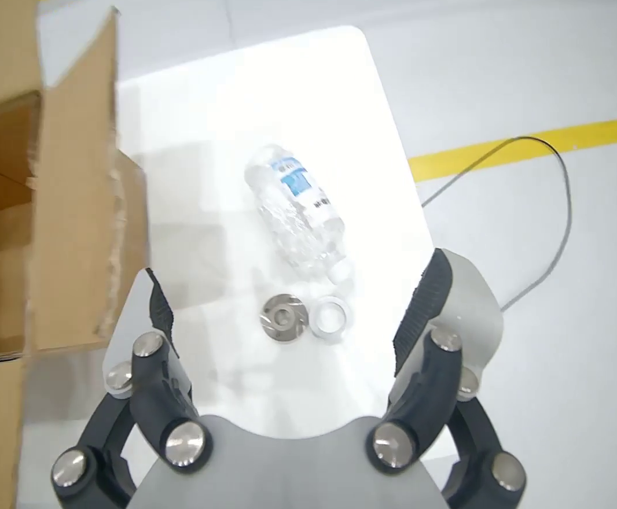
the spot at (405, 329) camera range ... 9 centimeters
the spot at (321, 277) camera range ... 35 centimeters
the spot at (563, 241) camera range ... 93 centimeters
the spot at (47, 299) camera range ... 19 centimeters
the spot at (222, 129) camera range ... 39 centimeters
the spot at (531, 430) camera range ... 84 centimeters
